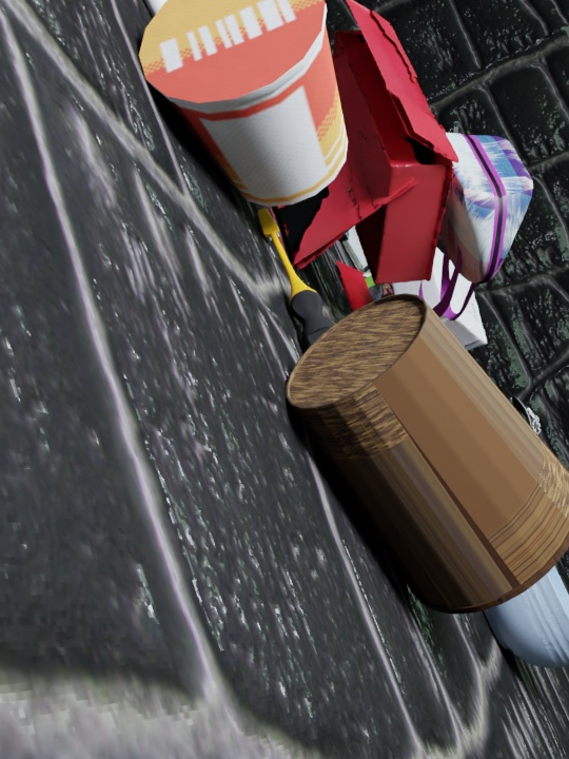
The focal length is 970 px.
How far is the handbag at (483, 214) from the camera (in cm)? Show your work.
Edges: (469, 134), (455, 320)
True span ~ 16.5 cm
Span in the image = sqrt((469 - 455)**2 + (320 - 134)**2) = 187 px
Distance = focal length * true span / span in the image = 970 * 16.5 / 187 = 85.6 cm
